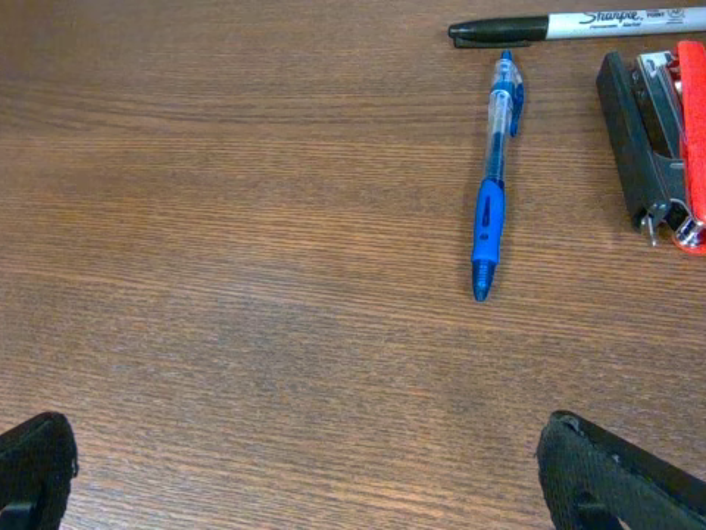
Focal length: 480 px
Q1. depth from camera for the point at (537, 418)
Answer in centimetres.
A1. 17.8

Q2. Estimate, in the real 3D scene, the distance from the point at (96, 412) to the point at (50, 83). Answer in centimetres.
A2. 24.4

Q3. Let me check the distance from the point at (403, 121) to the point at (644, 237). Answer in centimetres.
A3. 12.4

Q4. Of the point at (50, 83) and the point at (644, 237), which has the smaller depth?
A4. point at (644, 237)

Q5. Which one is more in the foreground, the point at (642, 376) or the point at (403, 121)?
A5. point at (642, 376)

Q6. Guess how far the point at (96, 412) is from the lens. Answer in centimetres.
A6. 19.8

